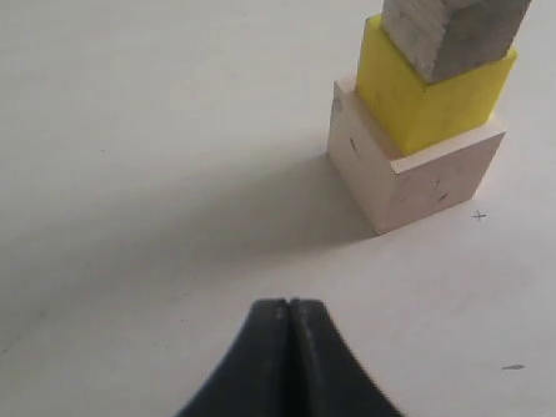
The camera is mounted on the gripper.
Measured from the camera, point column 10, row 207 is 43.5 cm away.
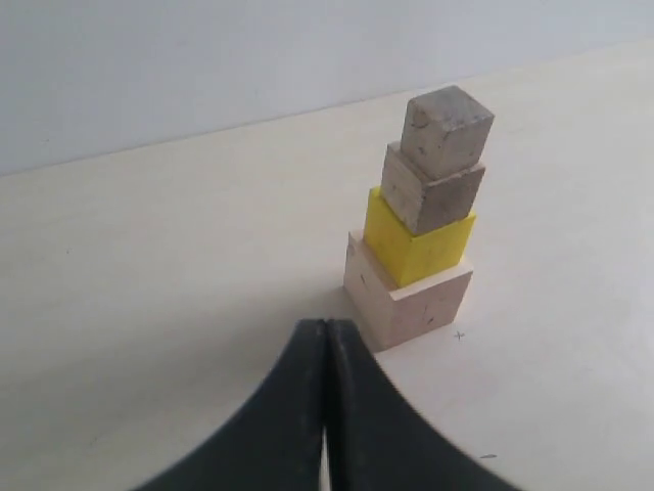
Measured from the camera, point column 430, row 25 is 68.4 cm away.
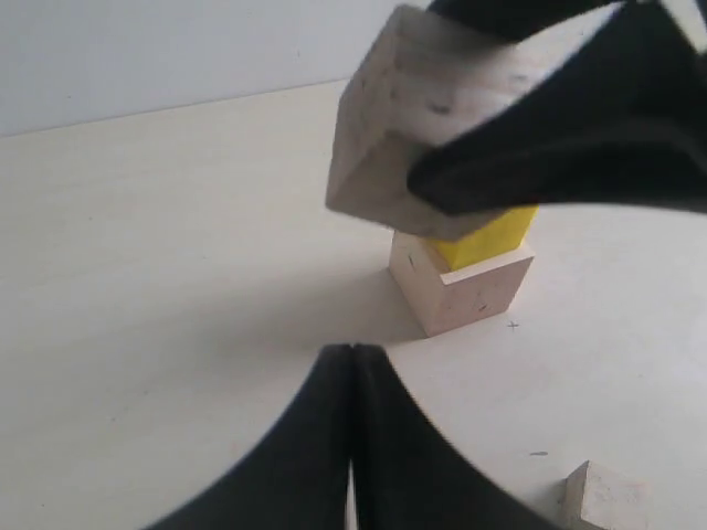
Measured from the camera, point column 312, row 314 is 46.1 cm away.
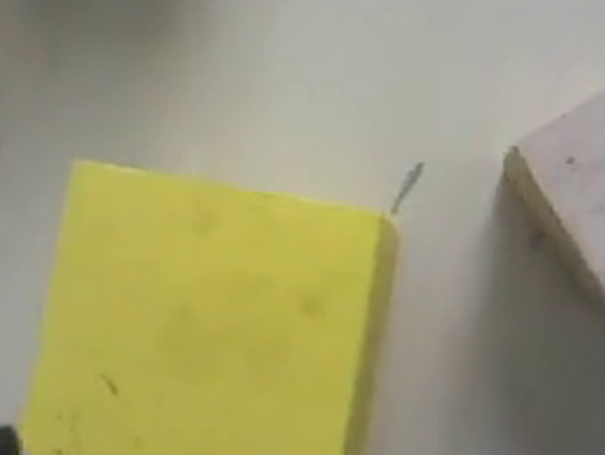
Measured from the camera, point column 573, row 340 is 25.9 cm away.
